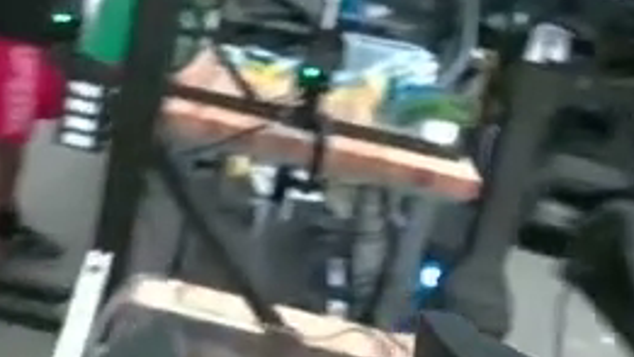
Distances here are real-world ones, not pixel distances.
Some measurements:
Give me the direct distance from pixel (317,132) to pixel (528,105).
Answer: The real-world distance between pixel (317,132) and pixel (528,105) is approximately 1.12 meters.
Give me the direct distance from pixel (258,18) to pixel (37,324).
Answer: The real-world distance between pixel (258,18) and pixel (37,324) is approximately 2.26 meters.
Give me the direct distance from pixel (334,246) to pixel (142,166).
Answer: The real-world distance between pixel (334,246) and pixel (142,166) is approximately 2.26 meters.
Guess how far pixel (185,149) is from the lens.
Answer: By my estimate, pixel (185,149) is 1.81 meters from the camera.
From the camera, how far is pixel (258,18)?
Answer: From the viewpoint of this photo, pixel (258,18) is 2.94 meters away.
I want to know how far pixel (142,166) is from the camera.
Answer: Pixel (142,166) sits 0.75 meters from the camera.
